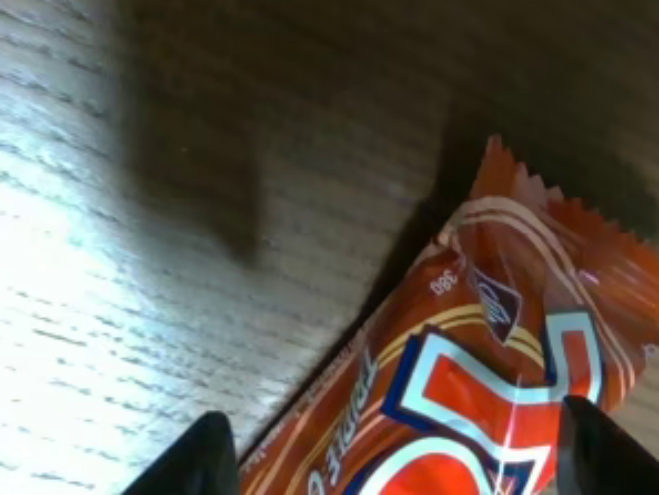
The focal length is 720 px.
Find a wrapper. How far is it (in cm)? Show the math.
Position in the image: (402, 460)
Edges: (346, 346), (538, 494)
Size in pixels = √((538 - 346)² + (494 - 346)²) = 242 px
True size ≈ 3.9 cm
Depth = focal length · true size / size in pixels = 720 · 3.9 / 242 = 11.6 cm
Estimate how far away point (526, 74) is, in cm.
11.8
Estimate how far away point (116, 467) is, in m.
0.127
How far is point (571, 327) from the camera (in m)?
0.116
